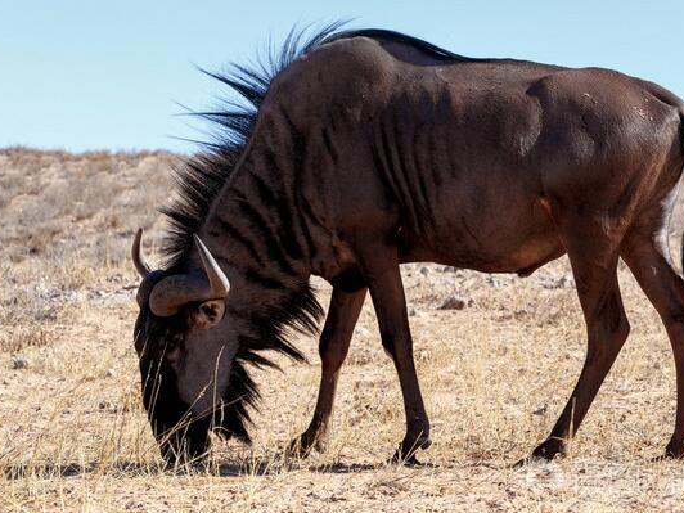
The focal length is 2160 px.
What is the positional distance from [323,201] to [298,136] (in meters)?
0.55

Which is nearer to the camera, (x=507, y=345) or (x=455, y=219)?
(x=455, y=219)

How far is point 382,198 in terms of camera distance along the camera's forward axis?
1218 centimetres

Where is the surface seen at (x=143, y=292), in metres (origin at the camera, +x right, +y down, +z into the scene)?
(-1.13, 0.20, 12.26)

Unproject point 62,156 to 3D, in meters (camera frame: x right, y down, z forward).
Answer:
(-7.66, -2.75, 59.26)

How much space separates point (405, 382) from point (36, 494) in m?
3.15

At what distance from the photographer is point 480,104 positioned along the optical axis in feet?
40.0

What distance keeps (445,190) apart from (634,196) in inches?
44.8

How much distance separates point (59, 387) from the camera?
648 inches

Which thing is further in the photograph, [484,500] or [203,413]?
[203,413]

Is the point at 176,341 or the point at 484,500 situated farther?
the point at 176,341

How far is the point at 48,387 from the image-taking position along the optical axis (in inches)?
649

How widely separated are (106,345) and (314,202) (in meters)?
7.30

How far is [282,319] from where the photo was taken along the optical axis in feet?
42.5

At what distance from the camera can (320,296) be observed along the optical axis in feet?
80.0

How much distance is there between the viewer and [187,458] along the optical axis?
1172cm

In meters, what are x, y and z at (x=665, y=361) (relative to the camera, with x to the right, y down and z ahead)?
(2.62, 0.86, 17.51)

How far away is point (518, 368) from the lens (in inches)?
686

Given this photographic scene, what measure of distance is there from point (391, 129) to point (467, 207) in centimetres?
70

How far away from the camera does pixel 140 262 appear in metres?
13.0

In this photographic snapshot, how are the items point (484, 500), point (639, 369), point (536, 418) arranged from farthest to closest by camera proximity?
point (639, 369) → point (536, 418) → point (484, 500)

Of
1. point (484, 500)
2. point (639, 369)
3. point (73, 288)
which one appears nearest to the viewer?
point (484, 500)

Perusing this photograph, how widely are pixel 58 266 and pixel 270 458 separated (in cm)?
1724
